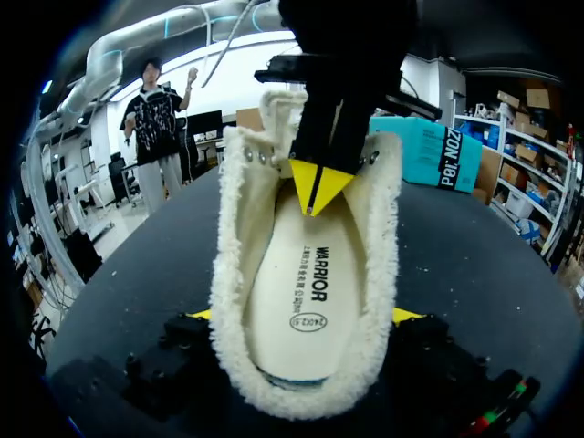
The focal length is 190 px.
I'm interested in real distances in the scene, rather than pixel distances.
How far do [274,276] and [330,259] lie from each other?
35mm

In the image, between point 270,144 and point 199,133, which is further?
point 199,133

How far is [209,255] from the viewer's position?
159 mm

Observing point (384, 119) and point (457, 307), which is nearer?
point (457, 307)

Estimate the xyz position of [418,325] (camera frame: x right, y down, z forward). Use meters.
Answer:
(0.047, 0.038, 0.062)

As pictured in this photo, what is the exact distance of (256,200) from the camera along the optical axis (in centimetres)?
11.5

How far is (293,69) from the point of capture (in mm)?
94

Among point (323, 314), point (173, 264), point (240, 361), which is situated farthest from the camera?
point (173, 264)

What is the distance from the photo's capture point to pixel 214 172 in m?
0.423

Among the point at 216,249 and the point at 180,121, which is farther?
the point at 180,121

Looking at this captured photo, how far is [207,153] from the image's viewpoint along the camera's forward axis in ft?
7.459

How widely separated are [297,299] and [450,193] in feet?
1.402

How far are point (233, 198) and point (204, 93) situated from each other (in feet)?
11.828

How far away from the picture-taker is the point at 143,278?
126mm

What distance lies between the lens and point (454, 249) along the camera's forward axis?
163 mm

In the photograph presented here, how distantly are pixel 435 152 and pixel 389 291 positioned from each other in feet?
1.303

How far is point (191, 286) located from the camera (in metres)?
0.127

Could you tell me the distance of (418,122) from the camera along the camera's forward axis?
0.283m

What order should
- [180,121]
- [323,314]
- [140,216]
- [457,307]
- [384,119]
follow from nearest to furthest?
[323,314]
[457,307]
[384,119]
[180,121]
[140,216]

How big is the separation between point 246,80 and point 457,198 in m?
3.287

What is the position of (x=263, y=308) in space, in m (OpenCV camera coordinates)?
(-0.019, 0.036, 0.084)

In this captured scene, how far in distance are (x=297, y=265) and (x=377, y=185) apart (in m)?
0.063

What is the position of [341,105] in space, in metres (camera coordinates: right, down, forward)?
(0.024, -0.082, 0.102)
